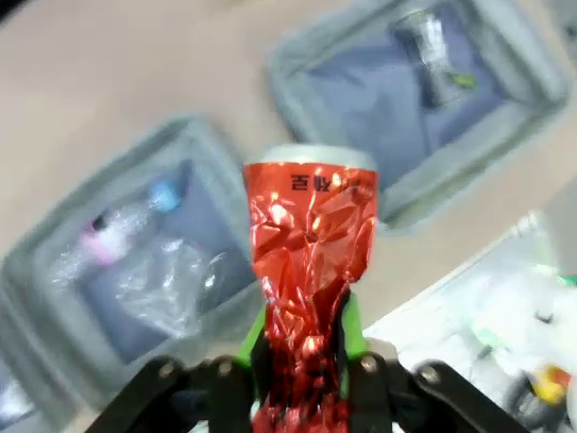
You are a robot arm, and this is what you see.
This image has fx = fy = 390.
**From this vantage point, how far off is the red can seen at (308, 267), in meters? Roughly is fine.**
~0.12 meters

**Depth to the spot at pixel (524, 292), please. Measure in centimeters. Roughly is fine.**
~51 centimeters

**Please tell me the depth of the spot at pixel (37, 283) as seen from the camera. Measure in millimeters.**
~388 millimeters

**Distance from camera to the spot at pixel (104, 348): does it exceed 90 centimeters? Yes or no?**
no

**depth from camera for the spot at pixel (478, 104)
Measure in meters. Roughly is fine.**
~0.42 meters

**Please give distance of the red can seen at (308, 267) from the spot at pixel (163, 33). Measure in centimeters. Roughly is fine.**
~39 centimeters

